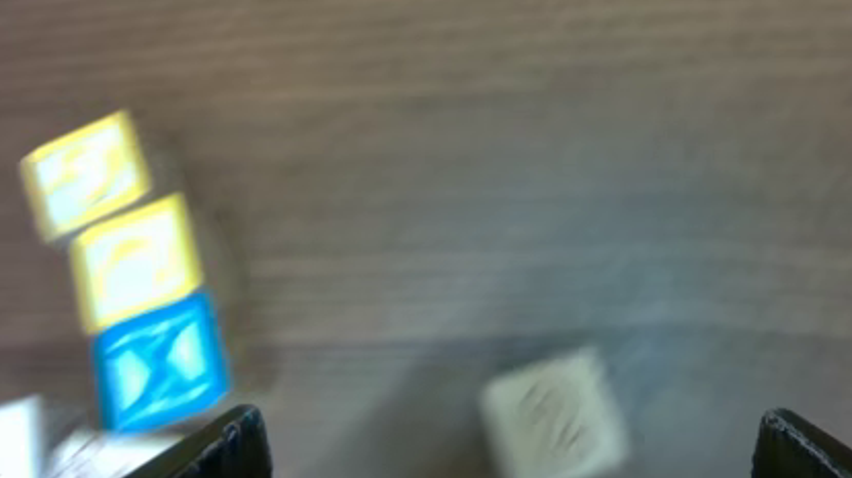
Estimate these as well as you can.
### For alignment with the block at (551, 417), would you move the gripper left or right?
Right.

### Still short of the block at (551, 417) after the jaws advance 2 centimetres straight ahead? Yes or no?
Yes.

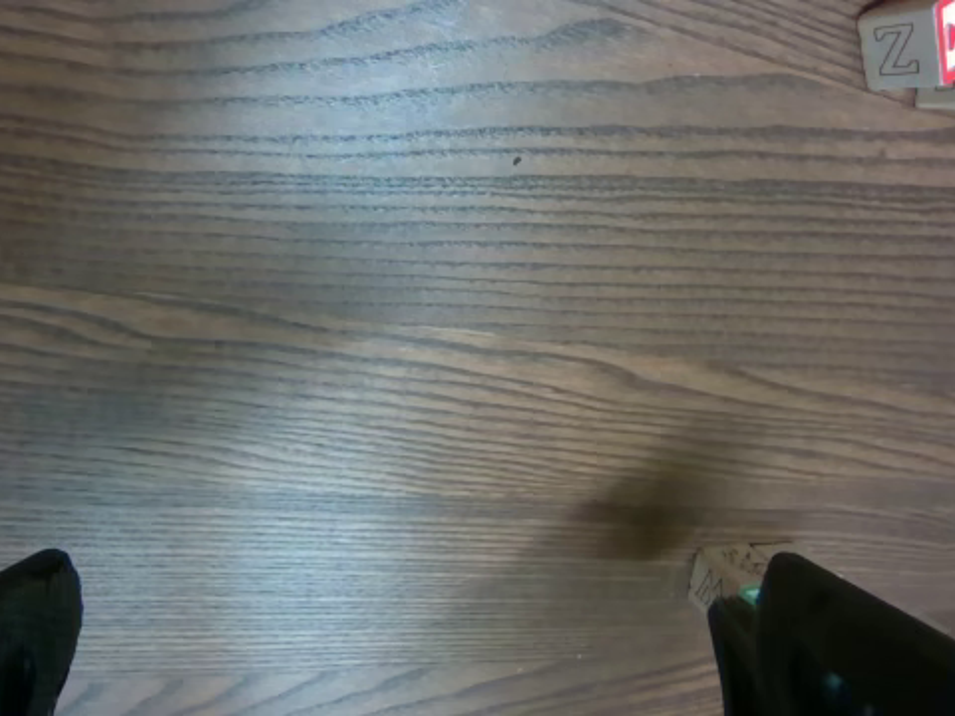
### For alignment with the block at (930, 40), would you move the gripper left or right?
Right.

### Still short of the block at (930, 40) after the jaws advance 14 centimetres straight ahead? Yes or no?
Yes.

